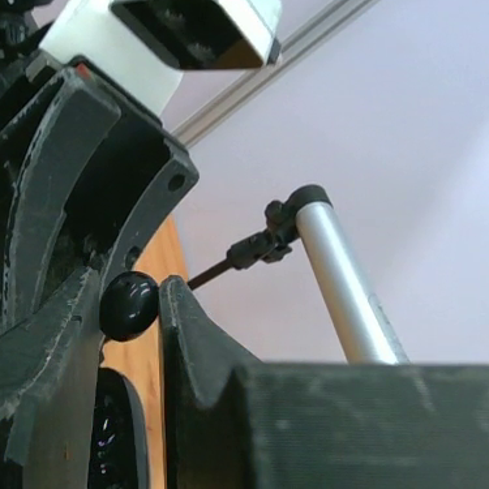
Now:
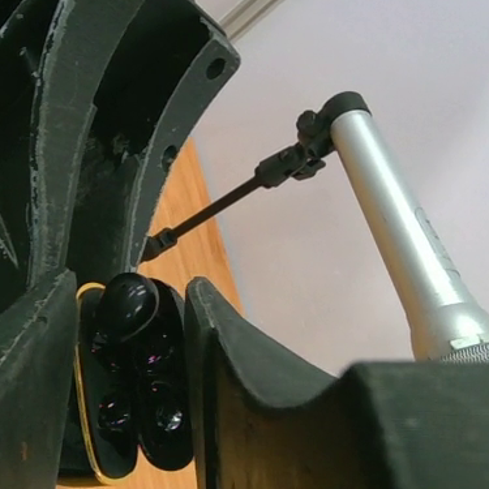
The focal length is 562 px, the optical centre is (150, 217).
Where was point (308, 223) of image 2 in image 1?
[281, 302]
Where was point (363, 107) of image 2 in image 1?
[324, 199]
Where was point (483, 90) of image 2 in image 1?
[441, 184]
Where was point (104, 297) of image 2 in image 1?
moved
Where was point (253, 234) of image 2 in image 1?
[228, 310]
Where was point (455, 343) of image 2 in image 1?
hidden
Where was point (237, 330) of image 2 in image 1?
on the gripper
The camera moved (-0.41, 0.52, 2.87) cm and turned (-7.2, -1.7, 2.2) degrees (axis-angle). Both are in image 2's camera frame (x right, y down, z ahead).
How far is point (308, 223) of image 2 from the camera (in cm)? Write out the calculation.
Same point in image 1: (281, 302)
Lens distortion: small
With the camera's turn undone = (281, 302) rotated by (7.2, 1.7, -2.2) degrees = (299, 226)
Disparity in x = 299 - 308 = -9 px, too small to triangulate
Estimated depth ≈ 75.5 cm
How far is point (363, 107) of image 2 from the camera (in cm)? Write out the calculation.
Same point in image 1: (324, 199)
Lens distortion: small
With the camera's turn undone = (324, 199) rotated by (7.2, 1.7, -2.2) degrees = (343, 120)
Disparity in x = 343 - 363 = -20 px
Pixels from centre = 343 - 150 = 193 px
Depth = (focal length × move right - pixels from centre × move ahead) / disparity = (562 × (-0.41) - 193 × 2.87) / (-20) = (-230.42 - 553.91) / (-20) = -784.33 / (-20) = 39.2 cm
